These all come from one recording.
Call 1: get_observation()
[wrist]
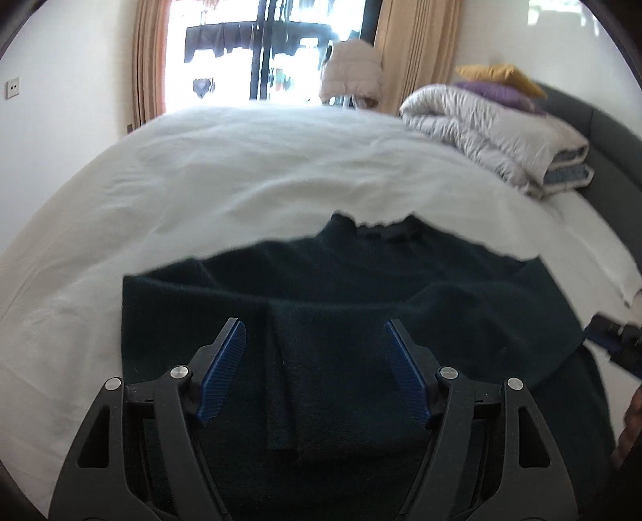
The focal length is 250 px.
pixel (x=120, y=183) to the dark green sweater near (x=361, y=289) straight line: 14.0 inches.
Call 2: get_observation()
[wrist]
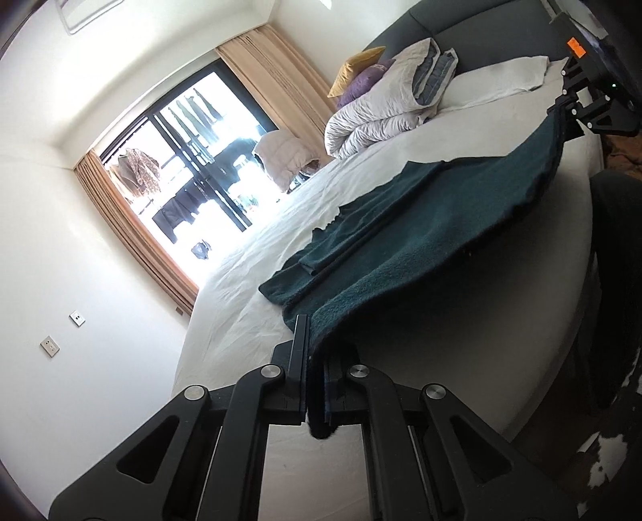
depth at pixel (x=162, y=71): 70.5 inches.
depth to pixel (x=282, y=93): 92.8 inches.
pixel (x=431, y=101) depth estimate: 39.2 inches.
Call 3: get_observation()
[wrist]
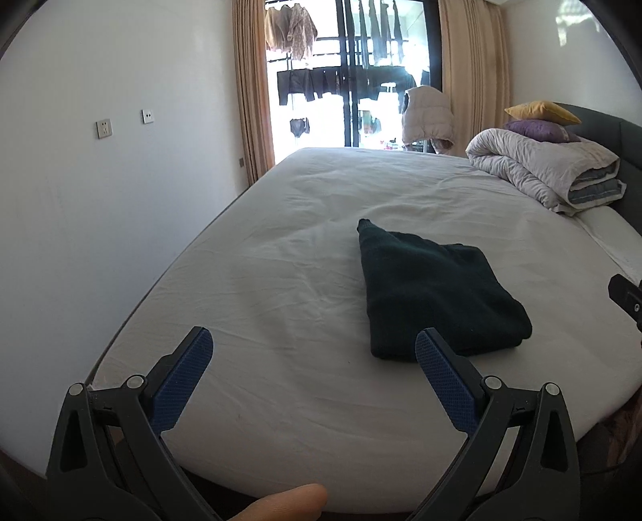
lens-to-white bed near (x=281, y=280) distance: 18.3 inches.
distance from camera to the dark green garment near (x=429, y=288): 14.0 inches.
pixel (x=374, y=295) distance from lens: 13.9 inches.
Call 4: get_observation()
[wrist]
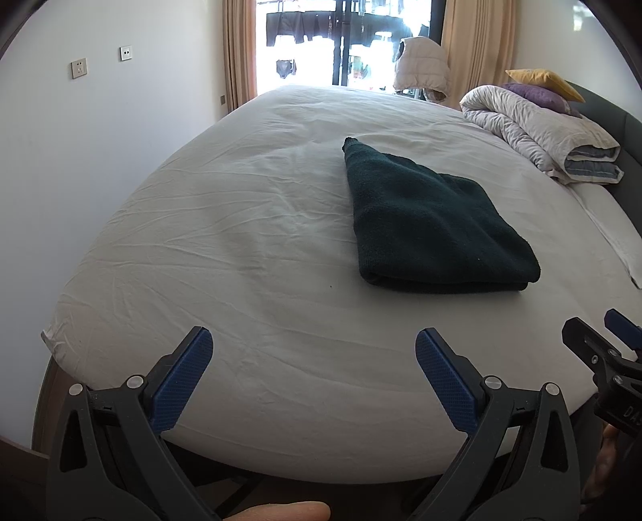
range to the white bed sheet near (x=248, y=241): 12.1 inches.
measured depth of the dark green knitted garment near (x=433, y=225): 10.7 inches.
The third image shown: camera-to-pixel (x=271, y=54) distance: 101.1 inches.
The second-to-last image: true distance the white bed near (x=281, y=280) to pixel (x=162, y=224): 46.5 inches.
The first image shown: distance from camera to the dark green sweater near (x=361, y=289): 7.7 inches.
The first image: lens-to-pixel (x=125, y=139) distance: 16.8 inches.
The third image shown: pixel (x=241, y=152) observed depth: 90.2 inches.
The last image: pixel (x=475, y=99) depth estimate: 41.8 inches.
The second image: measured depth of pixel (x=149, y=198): 111.7 inches.
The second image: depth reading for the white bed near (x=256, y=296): 23.9 inches.
